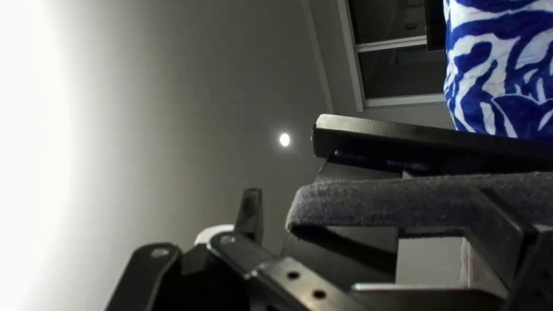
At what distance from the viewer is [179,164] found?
8.381 feet

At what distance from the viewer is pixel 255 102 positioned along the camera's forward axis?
11.293 feet

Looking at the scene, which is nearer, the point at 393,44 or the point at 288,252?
the point at 288,252

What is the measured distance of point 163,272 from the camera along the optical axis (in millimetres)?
99

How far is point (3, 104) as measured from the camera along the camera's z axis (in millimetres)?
1632

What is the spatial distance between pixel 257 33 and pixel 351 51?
1.516 meters

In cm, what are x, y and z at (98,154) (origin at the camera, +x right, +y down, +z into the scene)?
(-91.7, -0.3, 202.1)

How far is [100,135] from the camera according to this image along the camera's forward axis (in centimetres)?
203.8

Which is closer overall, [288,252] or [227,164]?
[288,252]

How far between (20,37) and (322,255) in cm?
196.9

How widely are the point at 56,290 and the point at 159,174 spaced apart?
83.2 cm

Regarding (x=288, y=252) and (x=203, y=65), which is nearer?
(x=288, y=252)

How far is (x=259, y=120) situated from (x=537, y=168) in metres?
3.304

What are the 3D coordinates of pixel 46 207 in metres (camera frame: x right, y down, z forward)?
(-1.037, 0.237, 1.773)

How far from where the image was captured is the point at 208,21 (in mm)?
2881

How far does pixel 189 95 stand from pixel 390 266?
262.5 centimetres

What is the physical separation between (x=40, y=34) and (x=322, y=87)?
3.515 meters

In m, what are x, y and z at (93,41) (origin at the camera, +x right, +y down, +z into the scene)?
(-0.932, -0.579, 2.021)

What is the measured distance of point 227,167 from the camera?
302.1cm

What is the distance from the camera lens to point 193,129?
2697mm

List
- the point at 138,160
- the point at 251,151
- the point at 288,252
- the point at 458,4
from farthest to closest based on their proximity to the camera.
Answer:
1. the point at 251,151
2. the point at 138,160
3. the point at 458,4
4. the point at 288,252

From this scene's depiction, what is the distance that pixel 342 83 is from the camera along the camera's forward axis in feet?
15.654

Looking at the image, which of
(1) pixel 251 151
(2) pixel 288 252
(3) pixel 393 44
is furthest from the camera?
(3) pixel 393 44
